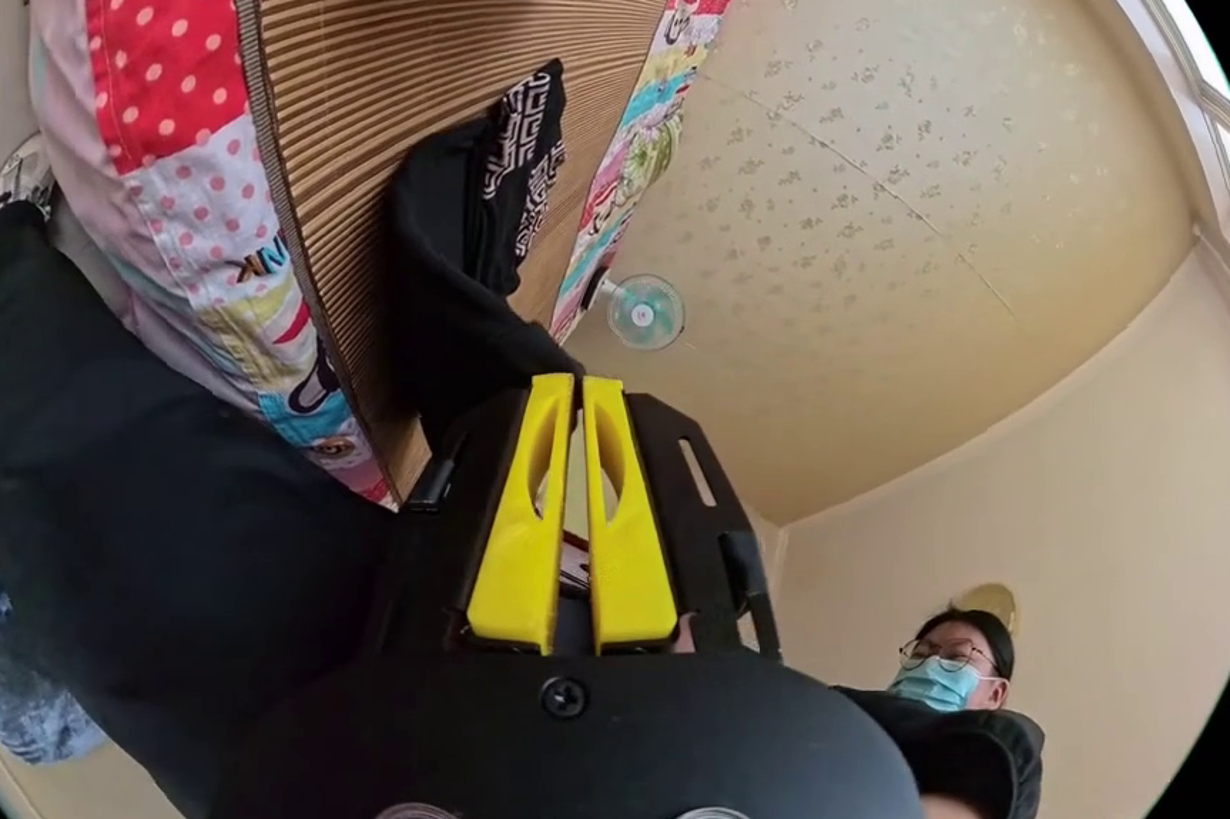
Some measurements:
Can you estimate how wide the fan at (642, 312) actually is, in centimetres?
35.1 cm.
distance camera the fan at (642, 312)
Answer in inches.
71.5 in.
